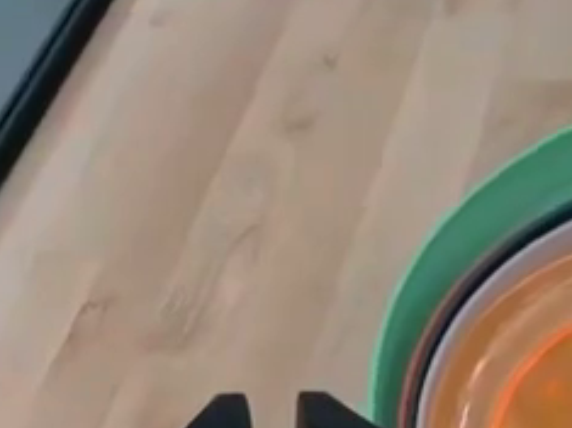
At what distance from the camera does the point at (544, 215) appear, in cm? Somewhere near 32.2 centimeters.
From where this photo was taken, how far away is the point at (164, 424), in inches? That's 14.4 inches.
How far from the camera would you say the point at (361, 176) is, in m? I'd say 0.428 meters.
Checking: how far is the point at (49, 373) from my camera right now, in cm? 40.7 centimeters, roughly.
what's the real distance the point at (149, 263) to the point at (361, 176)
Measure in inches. roughly 4.9 inches
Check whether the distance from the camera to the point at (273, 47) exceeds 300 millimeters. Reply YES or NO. YES
